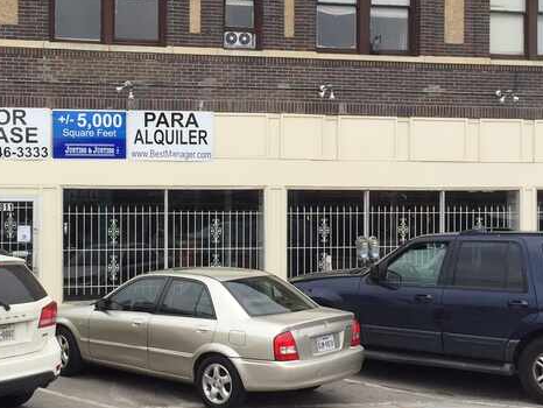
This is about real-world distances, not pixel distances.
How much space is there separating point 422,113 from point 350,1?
7.57 feet

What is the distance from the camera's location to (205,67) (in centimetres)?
1416

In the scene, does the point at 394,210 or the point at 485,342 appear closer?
the point at 485,342

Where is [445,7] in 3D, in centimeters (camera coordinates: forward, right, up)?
(1523, 303, 343)

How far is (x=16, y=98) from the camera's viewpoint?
1326 centimetres

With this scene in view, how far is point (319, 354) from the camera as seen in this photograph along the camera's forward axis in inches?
336

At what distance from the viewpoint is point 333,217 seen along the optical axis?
48.3 feet

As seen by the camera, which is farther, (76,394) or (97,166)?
(97,166)

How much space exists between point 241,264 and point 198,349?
19.2 ft

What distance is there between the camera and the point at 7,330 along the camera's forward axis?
7.61 meters

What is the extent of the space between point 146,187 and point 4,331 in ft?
20.9

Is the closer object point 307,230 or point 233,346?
point 233,346

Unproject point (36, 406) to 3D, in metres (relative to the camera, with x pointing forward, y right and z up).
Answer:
(8.55, -2.39, -2.06)

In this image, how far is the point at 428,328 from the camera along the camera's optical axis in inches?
390

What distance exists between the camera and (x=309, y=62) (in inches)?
574

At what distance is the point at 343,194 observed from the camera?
14.8 metres

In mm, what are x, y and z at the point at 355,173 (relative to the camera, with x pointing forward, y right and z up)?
(14685, 1426, 524)

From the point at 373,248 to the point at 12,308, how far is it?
25.7 feet

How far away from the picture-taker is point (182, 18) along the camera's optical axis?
14.1 metres

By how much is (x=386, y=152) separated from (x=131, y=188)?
14.5ft

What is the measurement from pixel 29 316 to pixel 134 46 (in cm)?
705
